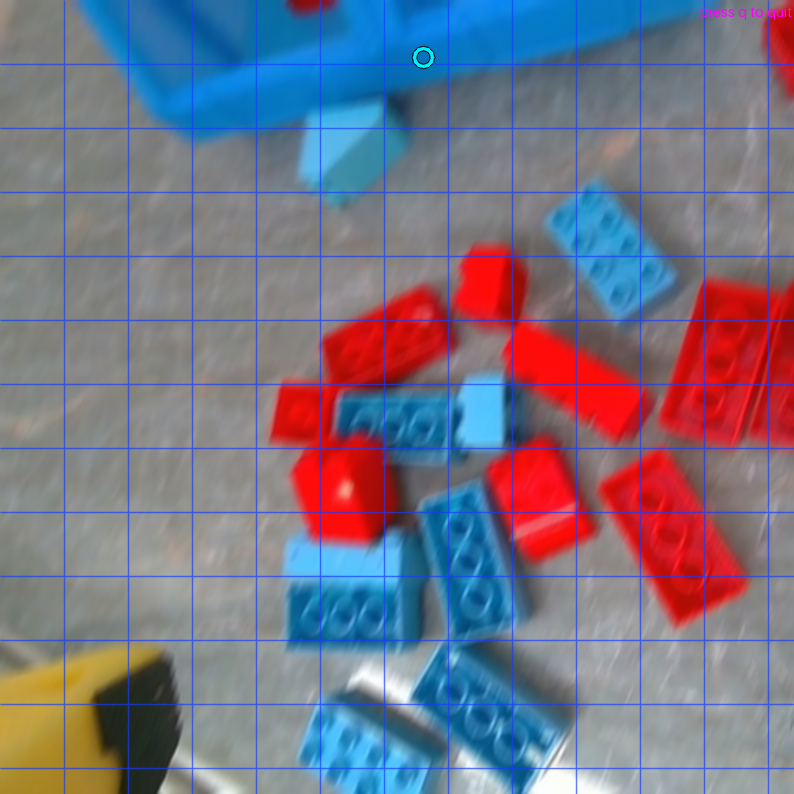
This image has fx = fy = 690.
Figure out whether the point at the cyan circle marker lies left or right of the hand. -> left
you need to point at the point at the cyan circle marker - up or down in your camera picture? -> up
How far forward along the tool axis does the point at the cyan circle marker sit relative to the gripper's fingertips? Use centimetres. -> 31 centimeters
